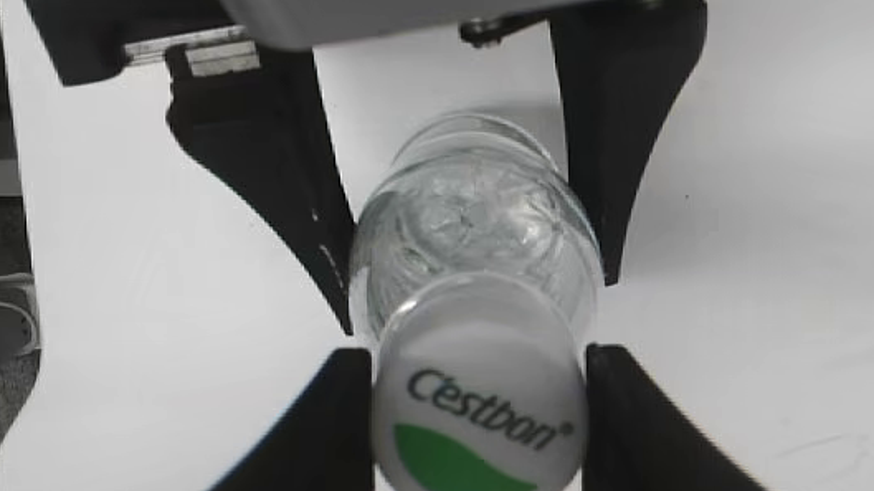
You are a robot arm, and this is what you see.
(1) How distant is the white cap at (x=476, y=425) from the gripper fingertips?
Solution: 0.013 m from the fingertips.
